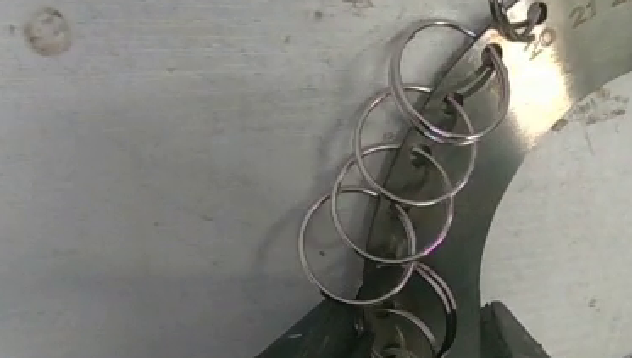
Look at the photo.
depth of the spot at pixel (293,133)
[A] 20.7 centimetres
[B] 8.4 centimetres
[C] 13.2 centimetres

[C] 13.2 centimetres

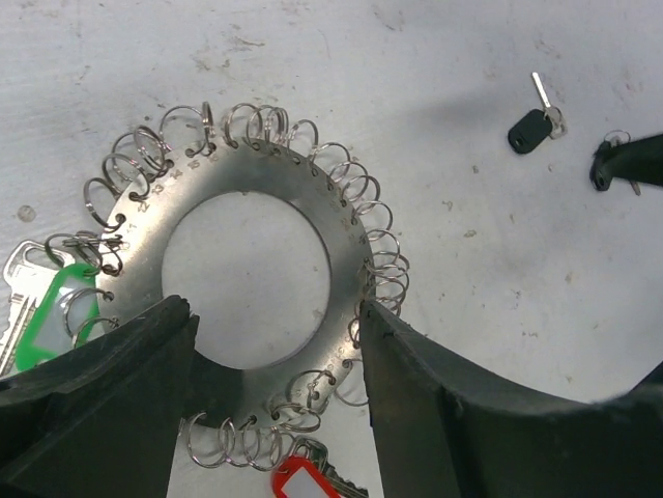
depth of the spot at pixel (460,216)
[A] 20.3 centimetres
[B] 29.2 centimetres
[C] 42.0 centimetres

[B] 29.2 centimetres

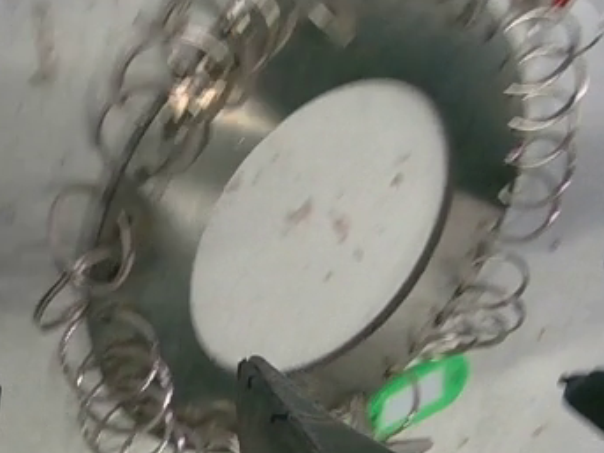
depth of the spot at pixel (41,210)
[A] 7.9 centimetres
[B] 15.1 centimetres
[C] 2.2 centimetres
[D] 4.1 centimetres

[B] 15.1 centimetres

